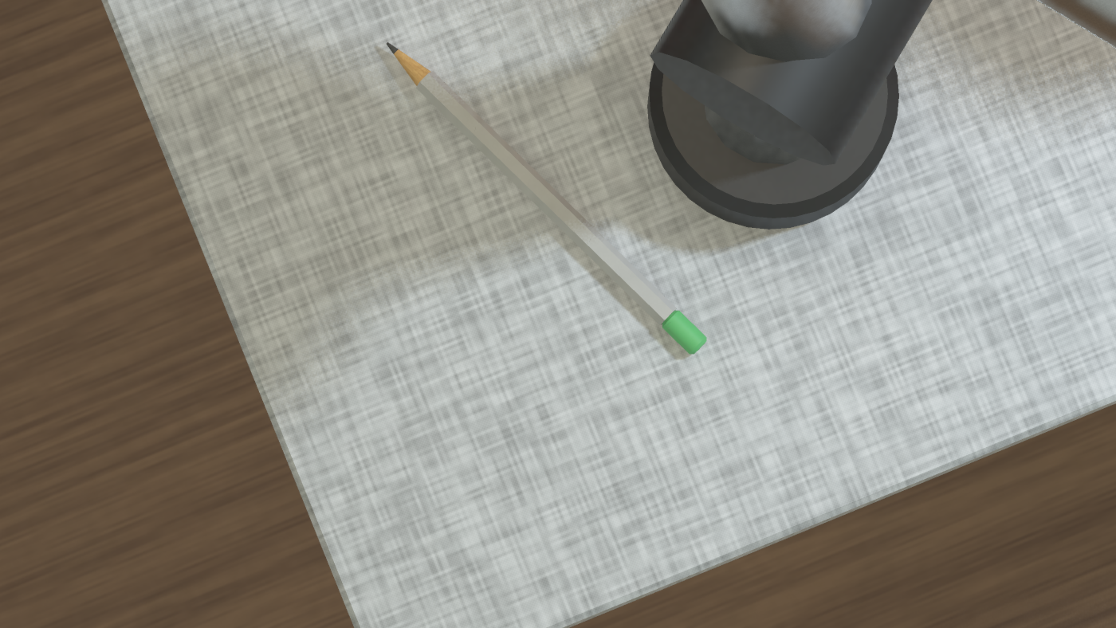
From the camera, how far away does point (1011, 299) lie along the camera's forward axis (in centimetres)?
134.2

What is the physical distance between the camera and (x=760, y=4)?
42.98 inches

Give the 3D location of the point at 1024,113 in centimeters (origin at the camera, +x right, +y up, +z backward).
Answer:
(15.6, 6.7, -134.9)

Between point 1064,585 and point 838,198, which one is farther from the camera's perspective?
point 1064,585

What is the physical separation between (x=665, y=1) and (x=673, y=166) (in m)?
0.068

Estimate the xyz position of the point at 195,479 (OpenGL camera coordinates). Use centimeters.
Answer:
(-18.5, -8.4, -206.2)

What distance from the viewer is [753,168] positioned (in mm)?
1312

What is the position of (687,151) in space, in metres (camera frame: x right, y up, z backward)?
(0.042, 0.053, -1.312)

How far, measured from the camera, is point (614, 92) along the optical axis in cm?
135.0

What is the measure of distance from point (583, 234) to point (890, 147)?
0.351 feet

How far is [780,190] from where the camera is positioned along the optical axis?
1.311 m

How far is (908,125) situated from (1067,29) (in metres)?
0.063

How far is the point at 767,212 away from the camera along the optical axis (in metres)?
1.312

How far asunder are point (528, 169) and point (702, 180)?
0.209ft

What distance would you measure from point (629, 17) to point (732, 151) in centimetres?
7.0

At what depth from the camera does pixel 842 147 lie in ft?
3.829

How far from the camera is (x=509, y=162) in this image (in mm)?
1339

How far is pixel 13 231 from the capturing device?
2.076 m

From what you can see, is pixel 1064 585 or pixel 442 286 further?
pixel 1064 585

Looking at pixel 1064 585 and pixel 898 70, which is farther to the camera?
pixel 1064 585

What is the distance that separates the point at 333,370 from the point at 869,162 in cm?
19.0
